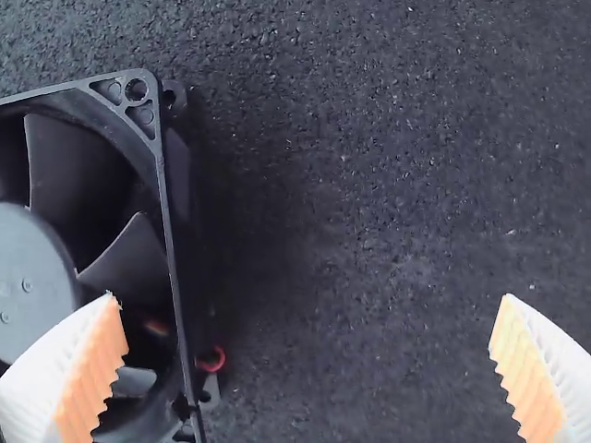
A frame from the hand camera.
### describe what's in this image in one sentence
A black square-framed fan, partly cut off at the left edge, sits on a dark speckled surface, with two white and orange ridged gripper fingers at the lower left and right.

### The point at [293, 282] is how far from the camera? No need to be exact. Tell me briefly.
Maybe 135 mm.

### which one is more distant the fan at [83, 249] or the point at [569, 254]
Answer in a sentence.
The point at [569, 254] is further away.

### How far into the scene is the point at [237, 30], counting from the camera? No need to be exact. Tell me briefly.
122 mm from the camera.

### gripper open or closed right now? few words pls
Open, fingers wide apart

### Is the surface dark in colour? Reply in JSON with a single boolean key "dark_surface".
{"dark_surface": true}

